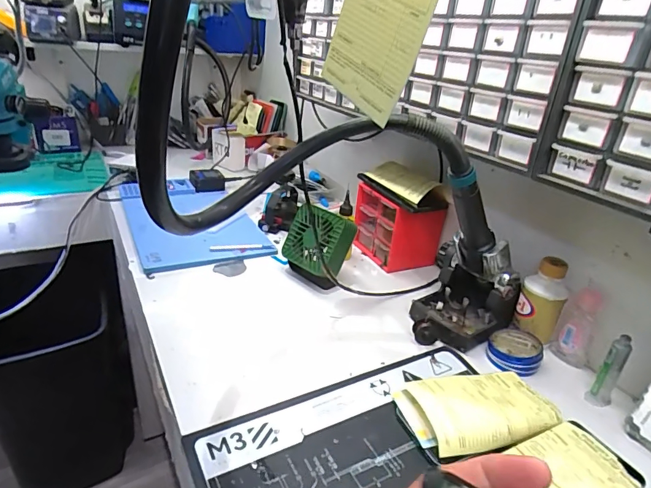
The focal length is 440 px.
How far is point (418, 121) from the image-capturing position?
42.4 centimetres

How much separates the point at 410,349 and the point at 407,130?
27.6 centimetres

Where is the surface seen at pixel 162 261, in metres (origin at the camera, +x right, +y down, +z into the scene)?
(-0.253, 0.027, 0.674)

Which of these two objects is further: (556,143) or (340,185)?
(340,185)

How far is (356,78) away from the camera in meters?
0.357

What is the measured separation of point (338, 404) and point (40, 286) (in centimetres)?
76.0

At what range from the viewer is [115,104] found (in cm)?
114.1

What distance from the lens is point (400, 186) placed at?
70.0cm

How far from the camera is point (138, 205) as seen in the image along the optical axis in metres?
0.852

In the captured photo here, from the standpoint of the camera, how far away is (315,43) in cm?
70.9

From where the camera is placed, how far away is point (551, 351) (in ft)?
1.876

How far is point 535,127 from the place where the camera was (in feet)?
1.424

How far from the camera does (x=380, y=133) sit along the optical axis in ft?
2.696

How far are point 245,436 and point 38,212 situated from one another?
70.9 centimetres

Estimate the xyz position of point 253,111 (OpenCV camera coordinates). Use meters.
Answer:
(-0.182, -0.334, 1.101)

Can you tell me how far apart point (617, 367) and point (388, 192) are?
37.6 cm

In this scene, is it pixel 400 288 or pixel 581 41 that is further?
pixel 400 288

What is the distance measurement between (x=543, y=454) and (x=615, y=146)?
0.284m

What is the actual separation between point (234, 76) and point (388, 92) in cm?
95.3

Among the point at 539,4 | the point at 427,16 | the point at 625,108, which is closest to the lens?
the point at 427,16

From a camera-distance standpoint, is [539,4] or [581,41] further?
[539,4]

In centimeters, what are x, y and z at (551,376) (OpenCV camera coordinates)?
(27.0, 15.9, 52.8)

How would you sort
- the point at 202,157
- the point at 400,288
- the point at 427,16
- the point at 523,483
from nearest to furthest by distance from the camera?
the point at 523,483, the point at 427,16, the point at 400,288, the point at 202,157
